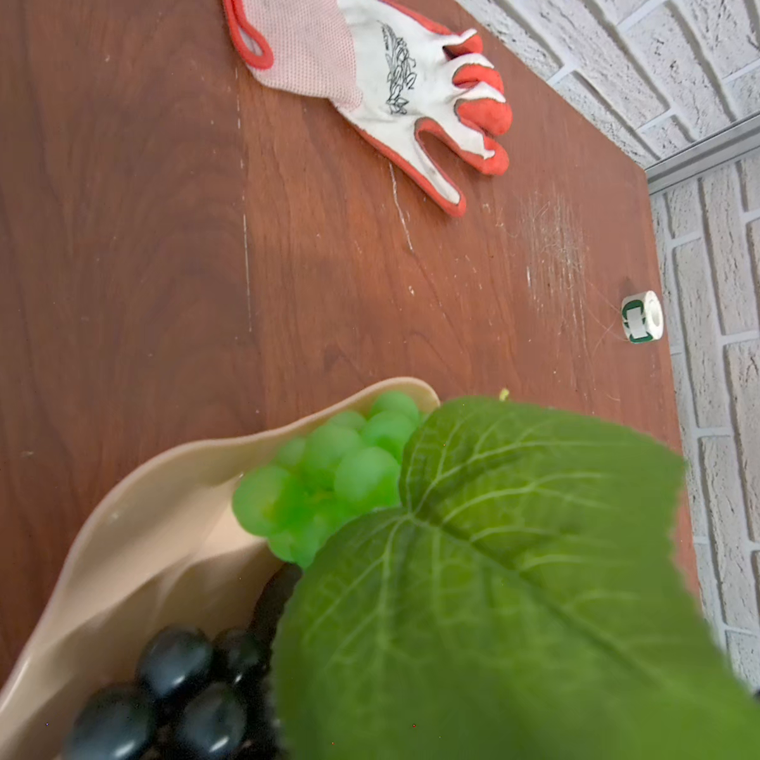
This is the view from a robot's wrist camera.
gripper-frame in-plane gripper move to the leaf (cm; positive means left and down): [-0.8, -3.7]
